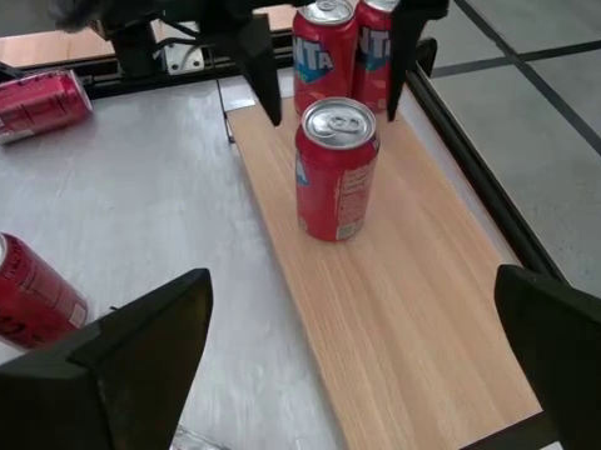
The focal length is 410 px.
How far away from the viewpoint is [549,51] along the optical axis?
200.2 cm

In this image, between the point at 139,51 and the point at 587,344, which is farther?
the point at 139,51

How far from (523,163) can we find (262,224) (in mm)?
1491

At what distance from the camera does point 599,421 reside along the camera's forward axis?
2.89 inches

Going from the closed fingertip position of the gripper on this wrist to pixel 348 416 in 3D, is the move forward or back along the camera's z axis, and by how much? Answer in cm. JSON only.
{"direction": "forward", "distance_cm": 18.9}

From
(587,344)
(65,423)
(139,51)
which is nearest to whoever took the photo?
(65,423)

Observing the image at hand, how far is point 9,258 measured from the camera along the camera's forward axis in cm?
29.1

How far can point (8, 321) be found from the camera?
304mm

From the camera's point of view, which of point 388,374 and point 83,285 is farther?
point 83,285

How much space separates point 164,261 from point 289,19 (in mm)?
466

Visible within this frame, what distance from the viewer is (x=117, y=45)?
536mm

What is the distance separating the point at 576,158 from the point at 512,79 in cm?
52.1

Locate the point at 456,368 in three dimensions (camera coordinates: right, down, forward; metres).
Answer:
(0.124, 0.114, 0.316)

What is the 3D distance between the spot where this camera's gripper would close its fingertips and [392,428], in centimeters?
23.2

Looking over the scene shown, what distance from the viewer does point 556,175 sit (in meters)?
1.543

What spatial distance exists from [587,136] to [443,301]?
176.8 cm

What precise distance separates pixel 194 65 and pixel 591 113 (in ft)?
6.149

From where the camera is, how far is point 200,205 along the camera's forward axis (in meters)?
0.465

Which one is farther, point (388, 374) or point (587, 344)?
point (388, 374)

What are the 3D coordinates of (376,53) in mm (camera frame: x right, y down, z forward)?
(78, -177, 412)

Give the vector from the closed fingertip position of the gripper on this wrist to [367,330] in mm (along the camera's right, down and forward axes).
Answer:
(41, 69, 226)

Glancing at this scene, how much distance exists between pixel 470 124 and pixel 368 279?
1579 millimetres

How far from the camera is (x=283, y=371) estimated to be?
1.187ft

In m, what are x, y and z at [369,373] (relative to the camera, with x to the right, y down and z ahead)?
(0.055, 0.117, 0.316)

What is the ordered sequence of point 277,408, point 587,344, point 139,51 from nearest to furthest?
point 587,344, point 277,408, point 139,51

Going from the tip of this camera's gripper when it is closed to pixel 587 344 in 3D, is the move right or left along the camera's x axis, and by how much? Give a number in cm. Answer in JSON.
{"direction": "right", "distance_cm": 4.1}

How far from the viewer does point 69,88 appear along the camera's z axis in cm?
50.2
